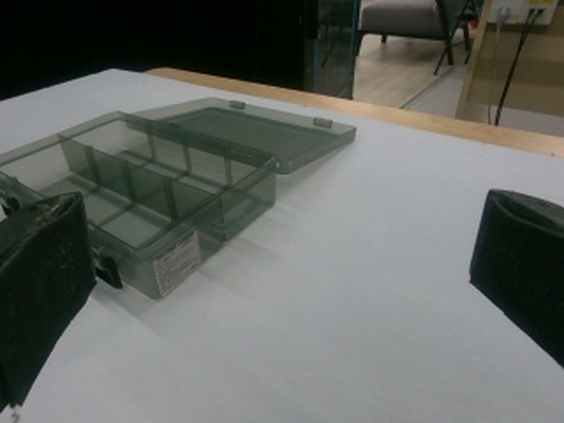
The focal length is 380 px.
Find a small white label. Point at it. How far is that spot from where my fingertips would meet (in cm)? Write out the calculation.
Where the fingertips would meet: pixel (283, 233), depth ≈ 11.2 cm
Small white label: pixel (180, 261), depth ≈ 23.0 cm
Forward = object depth - fingertip depth = 23.0 - 11.2 = 11.8 cm
Right of the fingertips ≈ -5.2 cm
Down from the fingertips ≈ 2.4 cm
Straight-line distance = √(forward² + right² + down²) = √(11.8² + (-5.2)² + 2.4²) = 13.1 cm
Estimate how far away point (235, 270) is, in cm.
24.5
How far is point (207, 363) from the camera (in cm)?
18.9
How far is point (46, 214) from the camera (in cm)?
7.3
